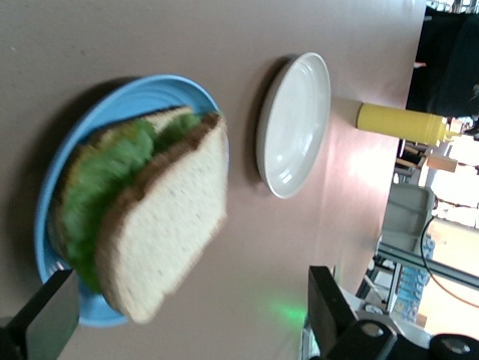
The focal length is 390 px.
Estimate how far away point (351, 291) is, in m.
1.288
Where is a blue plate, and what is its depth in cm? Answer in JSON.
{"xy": [147, 95], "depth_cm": 30.8}
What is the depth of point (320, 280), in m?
0.136
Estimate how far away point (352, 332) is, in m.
0.105
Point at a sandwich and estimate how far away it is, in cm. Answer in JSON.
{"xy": [138, 209], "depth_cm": 24.9}
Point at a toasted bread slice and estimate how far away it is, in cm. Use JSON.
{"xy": [160, 224], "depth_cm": 26.9}
